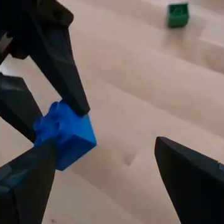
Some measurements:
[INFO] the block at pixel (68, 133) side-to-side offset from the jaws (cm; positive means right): -2.3
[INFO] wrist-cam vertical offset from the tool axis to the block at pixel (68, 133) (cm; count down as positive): -0.6
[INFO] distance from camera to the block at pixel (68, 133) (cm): 10.9
